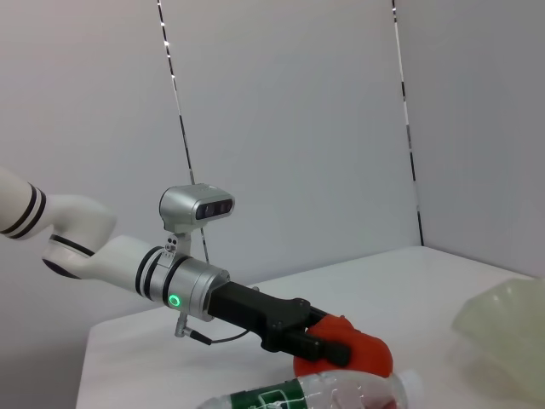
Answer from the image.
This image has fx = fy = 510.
3D dist the point at (516, 285) to the point at (360, 66) - 50.3 cm
the point at (306, 179) → the point at (495, 249) length - 32.3 cm
estimated depth of the point at (306, 179) - 90.4 cm
